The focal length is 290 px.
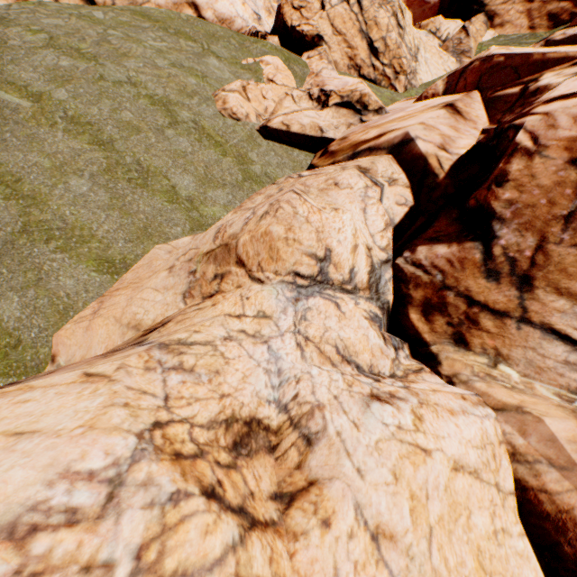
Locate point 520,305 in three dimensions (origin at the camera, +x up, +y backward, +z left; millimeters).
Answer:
(-315, -5457, -4391)

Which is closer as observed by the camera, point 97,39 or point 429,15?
point 97,39

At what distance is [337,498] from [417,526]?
1001mm

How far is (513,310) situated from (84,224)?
10.9 meters

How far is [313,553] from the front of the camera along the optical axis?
2.78 meters

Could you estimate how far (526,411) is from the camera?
175 inches

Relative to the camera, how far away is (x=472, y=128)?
9.52 m

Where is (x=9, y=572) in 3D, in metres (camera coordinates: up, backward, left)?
(-1.60, -1.63, 1.58)

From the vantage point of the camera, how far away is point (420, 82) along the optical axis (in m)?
18.2

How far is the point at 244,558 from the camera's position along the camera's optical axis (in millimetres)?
2275

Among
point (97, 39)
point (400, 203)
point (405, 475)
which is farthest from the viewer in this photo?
point (97, 39)

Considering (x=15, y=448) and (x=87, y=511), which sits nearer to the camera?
(x=87, y=511)

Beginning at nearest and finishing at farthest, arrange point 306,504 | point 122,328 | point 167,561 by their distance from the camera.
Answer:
point 167,561
point 306,504
point 122,328

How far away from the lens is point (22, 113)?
988 cm

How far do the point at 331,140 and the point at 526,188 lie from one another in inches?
332

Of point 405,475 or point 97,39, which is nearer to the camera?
point 405,475

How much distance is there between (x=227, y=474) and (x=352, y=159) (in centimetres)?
1020

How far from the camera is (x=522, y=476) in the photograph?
4098 mm

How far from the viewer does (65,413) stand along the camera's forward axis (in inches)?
104

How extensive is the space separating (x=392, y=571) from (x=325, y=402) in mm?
1835

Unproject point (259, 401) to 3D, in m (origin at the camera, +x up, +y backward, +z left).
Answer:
(-1.58, -4.04, 0.41)

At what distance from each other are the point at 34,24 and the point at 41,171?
978 centimetres

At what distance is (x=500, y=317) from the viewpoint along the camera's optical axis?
561 centimetres
